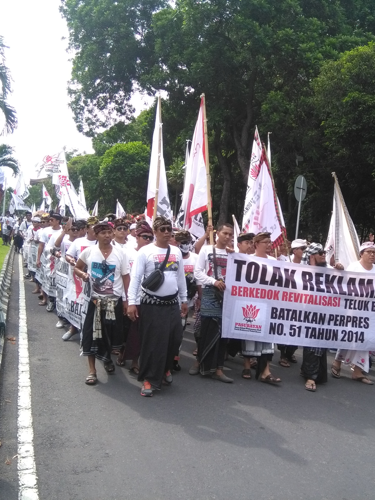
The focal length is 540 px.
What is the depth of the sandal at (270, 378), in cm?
627.0
